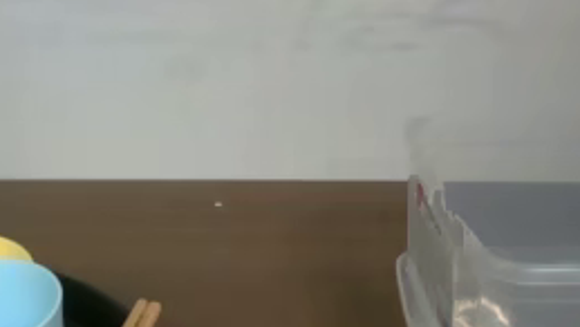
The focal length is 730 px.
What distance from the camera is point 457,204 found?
0.467 metres

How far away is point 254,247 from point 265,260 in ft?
0.077

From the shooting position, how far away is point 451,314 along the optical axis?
32.9 cm

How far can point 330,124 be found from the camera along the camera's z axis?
0.614 meters

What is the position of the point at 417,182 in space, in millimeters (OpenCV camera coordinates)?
(64, 11, 381)

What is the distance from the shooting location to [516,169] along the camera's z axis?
1.519ft

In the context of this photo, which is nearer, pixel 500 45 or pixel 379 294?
pixel 379 294

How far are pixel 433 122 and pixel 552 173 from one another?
0.500ft

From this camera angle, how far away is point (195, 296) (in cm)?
45.9

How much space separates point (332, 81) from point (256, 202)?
4.49 inches

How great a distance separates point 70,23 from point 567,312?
0.441m

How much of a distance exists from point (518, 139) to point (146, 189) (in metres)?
0.307

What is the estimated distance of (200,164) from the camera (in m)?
0.629

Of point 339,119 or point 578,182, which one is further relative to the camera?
point 339,119

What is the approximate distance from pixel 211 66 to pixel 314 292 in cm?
22.2

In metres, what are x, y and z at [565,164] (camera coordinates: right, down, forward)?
(0.170, 0.002, 0.471)

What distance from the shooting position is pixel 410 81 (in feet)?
1.968

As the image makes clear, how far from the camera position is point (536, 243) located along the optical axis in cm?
49.5

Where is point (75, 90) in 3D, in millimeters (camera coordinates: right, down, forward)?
(-180, -60, 604)

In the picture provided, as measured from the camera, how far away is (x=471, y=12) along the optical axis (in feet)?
1.898

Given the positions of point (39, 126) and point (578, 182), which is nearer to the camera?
point (578, 182)
